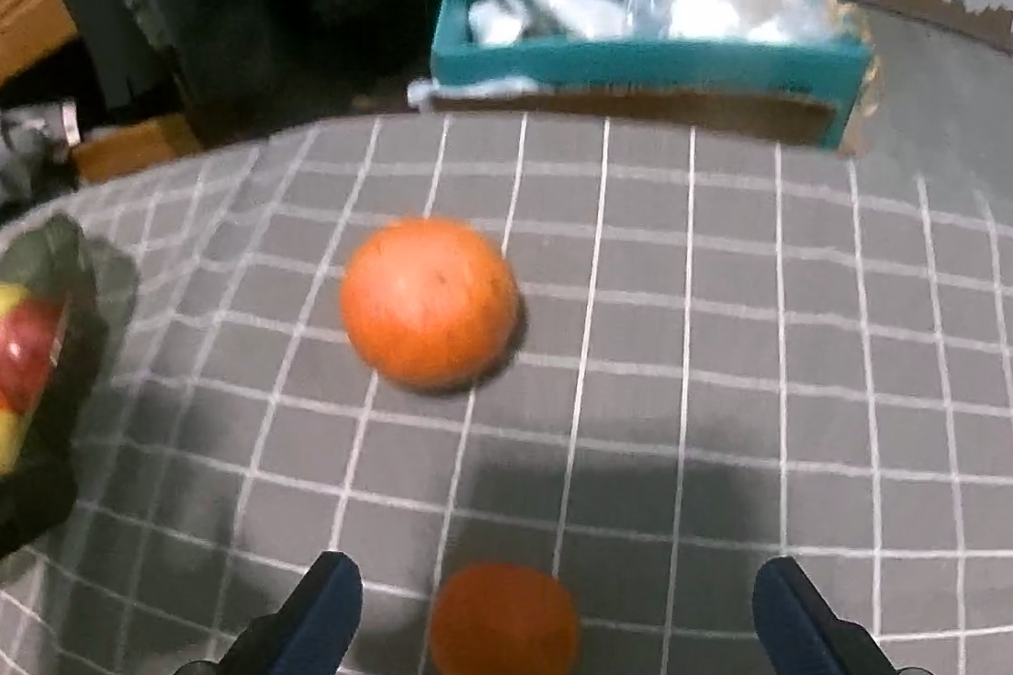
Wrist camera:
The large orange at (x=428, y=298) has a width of 6 centimetres.
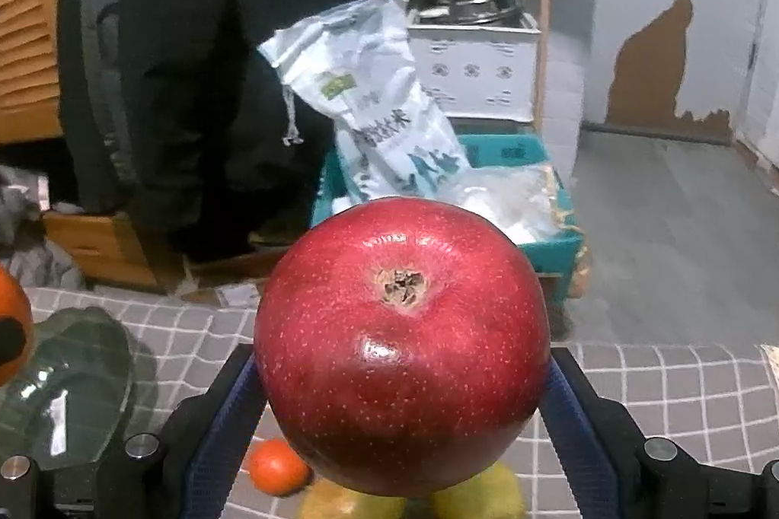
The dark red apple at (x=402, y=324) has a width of 6 centimetres.
